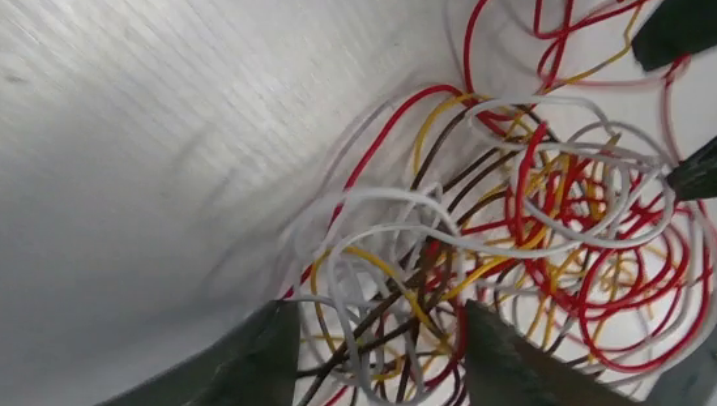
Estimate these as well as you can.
Input: Which object, the spot at pixel (581, 43) or the spot at pixel (133, 329), has more distance to the camera?
Output: the spot at pixel (581, 43)
Input: Which object, the spot at pixel (374, 266) or the spot at pixel (21, 253), has more distance to the camera?
Output: the spot at pixel (374, 266)
Input: Which object, the spot at pixel (75, 127) or the spot at pixel (588, 76), has more distance to the camera?
Output: the spot at pixel (588, 76)
Input: So is the spot at pixel (120, 219) further from the camera than 20 centimetres, would you say? Write 1 for yes and 0 for no.
Output: 0
Input: Find the distance between the spot at pixel (120, 219) and the spot at pixel (133, 329). No need to be exact.
Output: 3 centimetres
